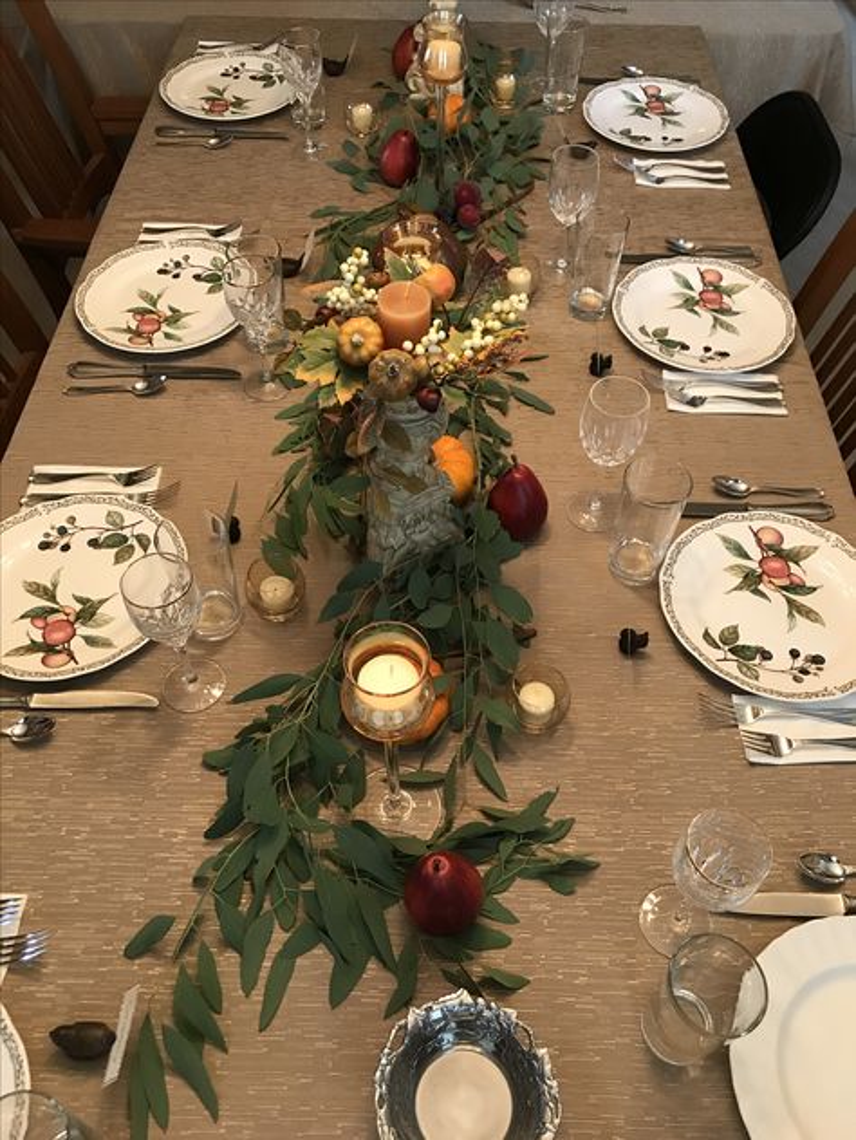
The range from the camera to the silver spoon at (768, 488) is 192.7 centimeters.
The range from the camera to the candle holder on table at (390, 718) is 153.2 centimeters.
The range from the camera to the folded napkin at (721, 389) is 206.3 centimeters.
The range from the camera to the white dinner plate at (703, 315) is 218.2 centimeters.
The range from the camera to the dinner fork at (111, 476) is 193.9 centimeters.
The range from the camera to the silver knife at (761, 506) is 191.2 centimeters.
